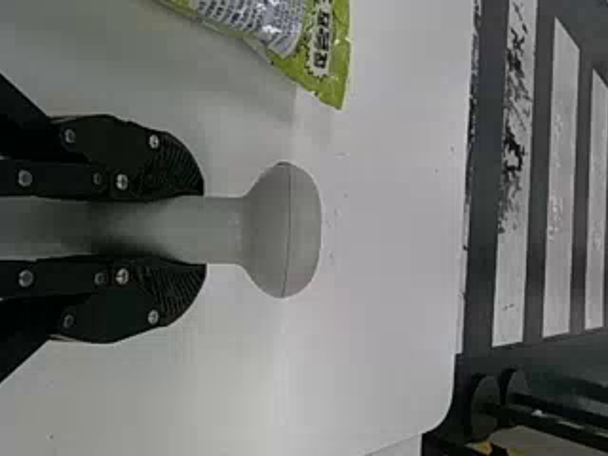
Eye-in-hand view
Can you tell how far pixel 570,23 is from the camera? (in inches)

approximately 118 in

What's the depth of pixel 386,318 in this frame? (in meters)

approximately 0.40 m

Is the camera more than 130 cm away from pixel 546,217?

yes

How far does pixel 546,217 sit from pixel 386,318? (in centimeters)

approximately 273 cm

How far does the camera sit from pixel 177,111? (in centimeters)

approximately 27 cm

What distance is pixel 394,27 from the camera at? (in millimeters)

approximately 411 mm

